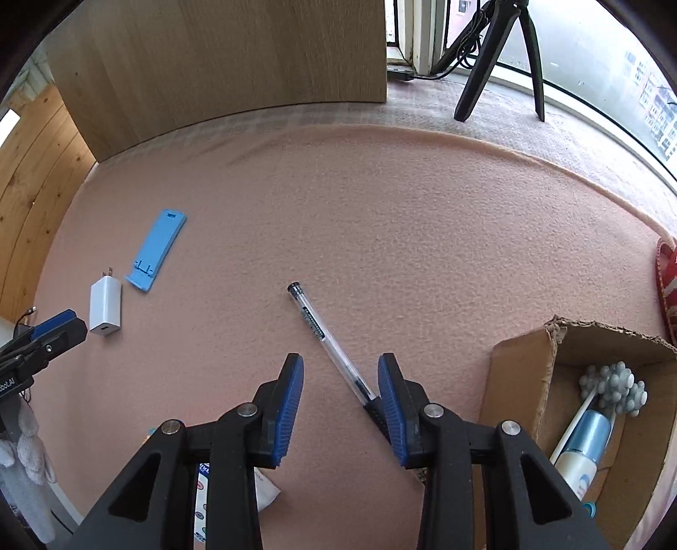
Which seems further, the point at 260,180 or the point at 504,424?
the point at 260,180

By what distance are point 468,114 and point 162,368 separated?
36.4 centimetres

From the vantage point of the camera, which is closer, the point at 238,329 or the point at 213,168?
the point at 238,329

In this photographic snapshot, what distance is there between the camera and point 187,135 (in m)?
0.252

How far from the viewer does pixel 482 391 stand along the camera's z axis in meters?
0.131

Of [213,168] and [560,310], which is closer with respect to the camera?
[560,310]

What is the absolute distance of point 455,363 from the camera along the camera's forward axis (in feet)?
0.456

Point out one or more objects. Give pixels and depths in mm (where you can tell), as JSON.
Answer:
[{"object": "clear pen", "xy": [334, 347]}, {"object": "cardboard box", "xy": [525, 381], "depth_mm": 87}, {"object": "tripod", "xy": [488, 55]}, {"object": "star-patterned tissue pack", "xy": [203, 504]}, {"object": "lotion bottle", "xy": [586, 444]}]

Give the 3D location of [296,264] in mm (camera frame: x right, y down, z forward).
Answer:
(-28, -19, 170)

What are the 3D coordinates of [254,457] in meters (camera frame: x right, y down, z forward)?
(-0.024, 0.047, 0.061)

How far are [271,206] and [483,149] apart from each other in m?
0.192

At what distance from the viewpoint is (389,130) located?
0.640 ft

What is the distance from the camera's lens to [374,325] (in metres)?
0.152

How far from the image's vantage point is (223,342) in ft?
0.524

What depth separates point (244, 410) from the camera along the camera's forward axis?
0.075 meters

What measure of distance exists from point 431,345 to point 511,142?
227 millimetres

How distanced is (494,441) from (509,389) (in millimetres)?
49

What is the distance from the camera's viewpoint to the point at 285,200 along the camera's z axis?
188 millimetres
